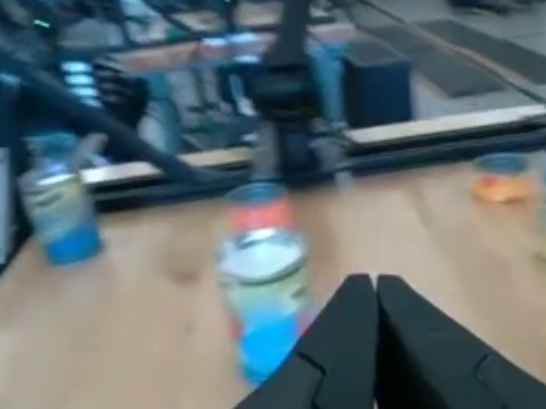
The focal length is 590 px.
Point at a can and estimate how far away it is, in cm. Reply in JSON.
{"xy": [264, 255], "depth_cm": 42.0}
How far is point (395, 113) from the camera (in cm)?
269.0
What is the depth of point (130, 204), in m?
0.782
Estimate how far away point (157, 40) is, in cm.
201.9
